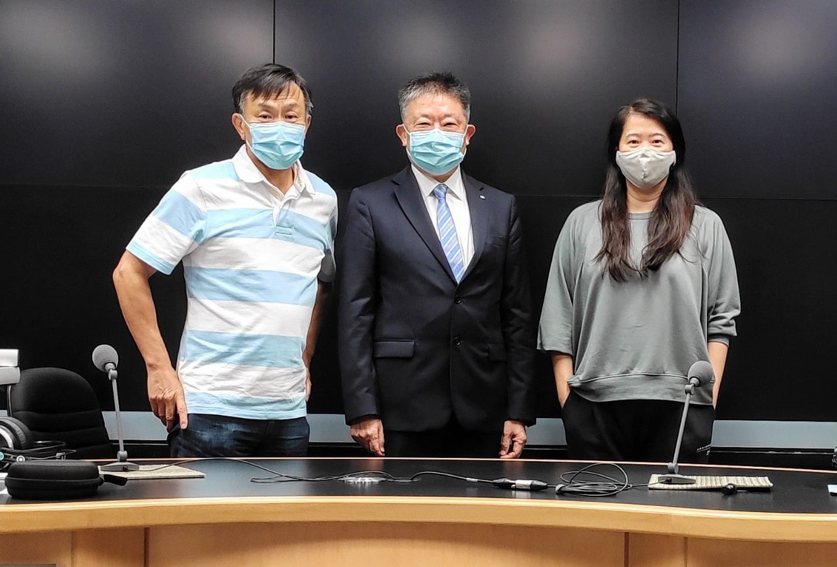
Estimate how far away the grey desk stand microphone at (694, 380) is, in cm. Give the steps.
Edge pixels: (709, 363), (676, 484)
Physical size parallel to the image plane ≈ 26.8 cm
Apparent size = sqrt((709 - 676)^2 + (484 - 363)^2) = 125 px
Focal length ≈ 930 px
Depth = focal length * physical size / apparent size = 930 * 26.8 / 125 = 199.4 cm
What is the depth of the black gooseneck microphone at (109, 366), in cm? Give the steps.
Edge pixels: (109, 344), (120, 471)
Physical size parallel to the image plane ≈ 27.4 cm
Apparent size = sqrt((120 - 109)^2 + (471 - 344)^2) = 127 px
Depth = focal length * physical size / apparent size = 930 * 27.4 / 127 = 200.6 cm
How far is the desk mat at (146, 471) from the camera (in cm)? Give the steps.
Edge pixels: (102, 472), (195, 470)
Physical size parallel to the image plane ≈ 19.3 cm
Apparent size = sqrt((195 - 102)^2 + (472 - 470)^2) = 93 px
Depth = focal length * physical size / apparent size = 930 * 19.3 / 93 = 193.0 cm
